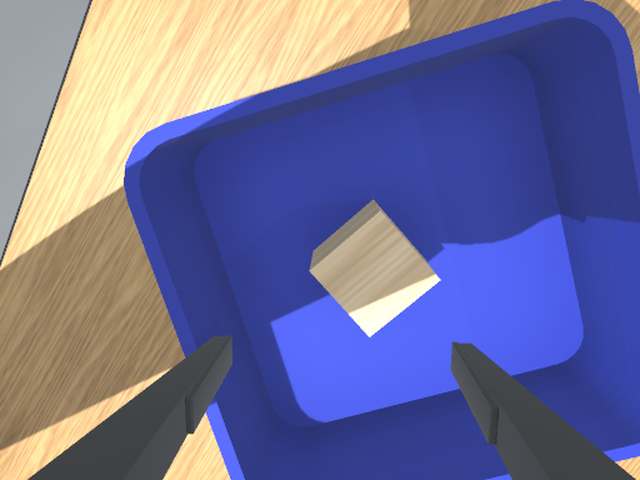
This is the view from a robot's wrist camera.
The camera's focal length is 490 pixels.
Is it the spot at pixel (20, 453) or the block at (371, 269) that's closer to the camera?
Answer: the block at (371, 269)
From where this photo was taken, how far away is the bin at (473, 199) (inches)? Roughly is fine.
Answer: 10 in
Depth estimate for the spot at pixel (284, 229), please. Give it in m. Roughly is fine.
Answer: 0.26 m
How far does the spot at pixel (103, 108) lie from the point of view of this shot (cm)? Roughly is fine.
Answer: 26 cm
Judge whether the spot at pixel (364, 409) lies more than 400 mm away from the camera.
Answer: no
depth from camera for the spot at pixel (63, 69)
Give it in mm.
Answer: 251 mm
